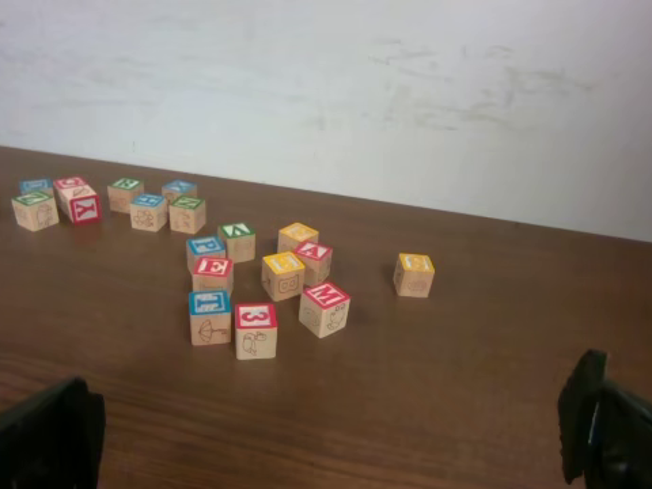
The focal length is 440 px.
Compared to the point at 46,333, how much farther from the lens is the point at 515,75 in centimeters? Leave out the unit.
19.2
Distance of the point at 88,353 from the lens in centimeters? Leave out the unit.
32.1
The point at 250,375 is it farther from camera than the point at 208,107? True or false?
false
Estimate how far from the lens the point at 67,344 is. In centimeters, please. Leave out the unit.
32.6
